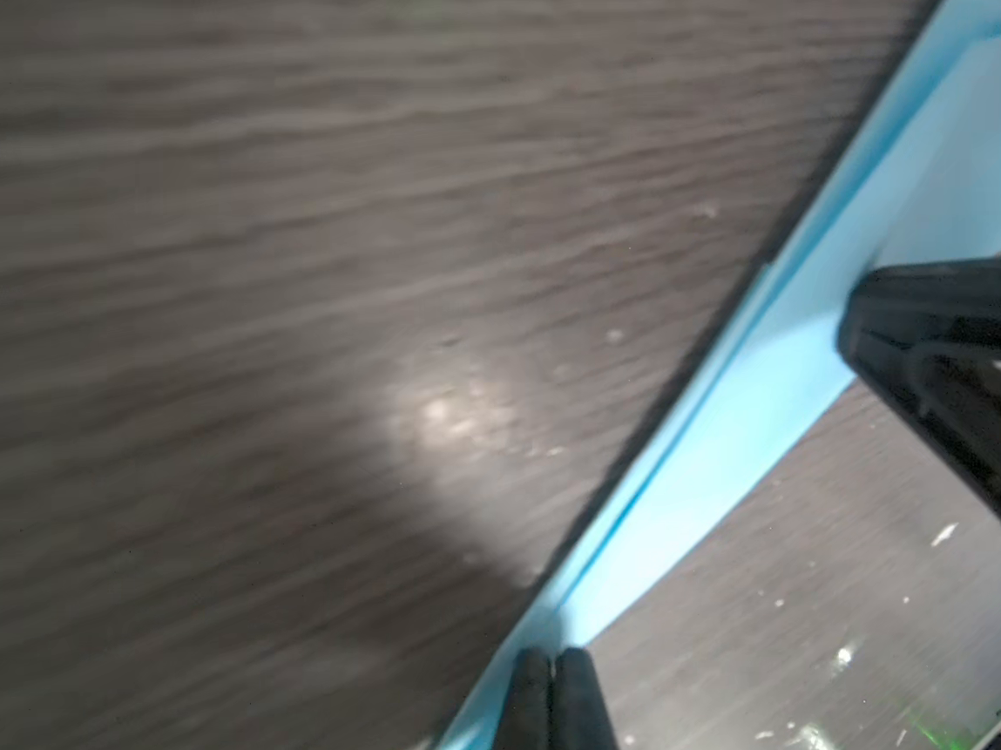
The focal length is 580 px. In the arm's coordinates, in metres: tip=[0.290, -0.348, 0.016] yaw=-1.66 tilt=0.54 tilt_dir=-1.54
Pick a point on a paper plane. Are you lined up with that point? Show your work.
Paper plane: pixel (732, 442)
Where the gripper would land: (527, 671)
Gap right in the image ≈ 0.040 m
Gap up in the image ≈ 0.031 m
Image right, in the arm's axes = (cos(yaw), sin(yaw)) = (cos(-1.66), sin(-1.66)) = (-0.089, -0.996)
Image up, in the arm's axes = (-sin(yaw), cos(yaw)) = (0.996, -0.089)
Move = gap right × image right + gap up × image up = 0.040 × (-0.089, -0.996) + 0.031 × (0.996, -0.089) = (0.027, -0.043) m
Target = tip + move = (0.290, -0.348) + (0.027, -0.043) = (0.317, -0.391) m
Length of the move = √(0.027² + (-0.043)²) = 0.051 m
Lined up (within 0.02 m)? 0.051 ≥ 0.02, so no
